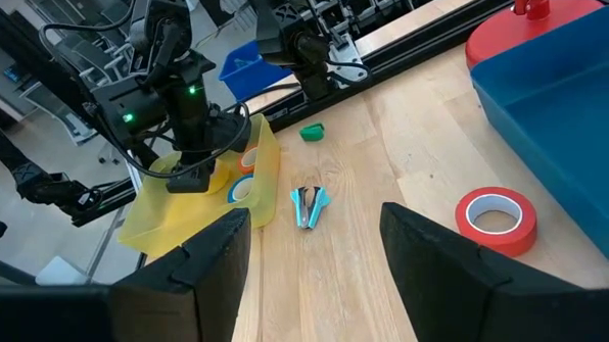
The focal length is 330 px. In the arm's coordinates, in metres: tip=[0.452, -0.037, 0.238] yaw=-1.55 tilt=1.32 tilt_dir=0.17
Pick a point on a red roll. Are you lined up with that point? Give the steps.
Red roll: pixel (512, 241)
Where the gripper would land if lowered straight down: below the image
Error right in the image ~ 0.085 m
Error up in the image ~ 0.098 m
Image right, in the arm's axes = (cos(yaw), sin(yaw)) = (cos(-1.55), sin(-1.55)) = (0.021, -1.000)
Image up, in the arm's axes = (-sin(yaw), cos(yaw)) = (1.000, 0.021)
Move = error right * image right + error up * image up = 0.085 * (0.021, -1.000) + 0.098 * (1.000, 0.021) = (0.100, -0.083) m
Target = tip + move = (0.452, -0.037) + (0.100, -0.083) = (0.552, -0.120) m
Distance to move = sqrt(0.100**2 + (-0.083)**2) = 0.130 m
Lined up (within 0.02 m)? 0.130 >= 0.02, so no
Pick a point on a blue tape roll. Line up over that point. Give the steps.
Blue tape roll: pixel (239, 183)
Where the gripper would land if lowered straight down: below the image
Error right in the image ~ -0.195 m
Error up in the image ~ 0.307 m
Image right, in the arm's axes = (cos(yaw), sin(yaw)) = (cos(-1.55), sin(-1.55)) = (0.021, -1.000)
Image up, in the arm's axes = (-sin(yaw), cos(yaw)) = (1.000, 0.021)
Move = error right * image right + error up * image up = -0.195 * (0.021, -1.000) + 0.307 * (1.000, 0.021) = (0.303, 0.201) m
Target = tip + move = (0.452, -0.037) + (0.303, 0.201) = (0.755, 0.164) m
Distance to move = sqrt(0.303**2 + 0.201**2) = 0.364 m
Lined up before the move (within 0.02 m)? 0.364 >= 0.02, so no
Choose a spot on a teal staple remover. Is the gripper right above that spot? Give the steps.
Teal staple remover: pixel (310, 198)
Where the gripper would land if lowered straight down: below the image
Error right in the image ~ -0.096 m
Error up in the image ~ 0.252 m
Image right, in the arm's axes = (cos(yaw), sin(yaw)) = (cos(-1.55), sin(-1.55)) = (0.021, -1.000)
Image up, in the arm's axes = (-sin(yaw), cos(yaw)) = (1.000, 0.021)
Move = error right * image right + error up * image up = -0.096 * (0.021, -1.000) + 0.252 * (1.000, 0.021) = (0.250, 0.101) m
Target = tip + move = (0.452, -0.037) + (0.250, 0.101) = (0.702, 0.064) m
Distance to move = sqrt(0.250**2 + 0.101**2) = 0.270 m
Lined up (within 0.02 m)? 0.270 >= 0.02, so no
